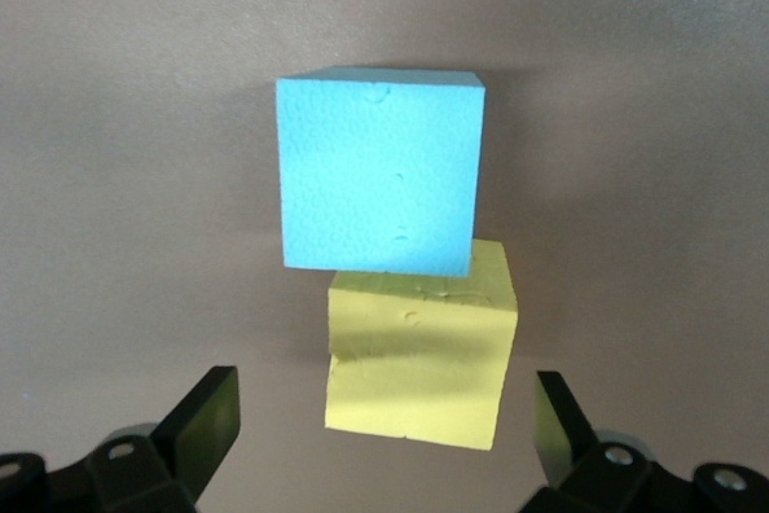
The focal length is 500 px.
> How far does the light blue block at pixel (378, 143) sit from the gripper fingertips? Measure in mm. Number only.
83
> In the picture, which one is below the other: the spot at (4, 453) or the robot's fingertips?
The spot at (4, 453)
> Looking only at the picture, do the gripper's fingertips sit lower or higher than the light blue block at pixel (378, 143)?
Lower
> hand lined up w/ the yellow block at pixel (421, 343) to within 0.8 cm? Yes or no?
No
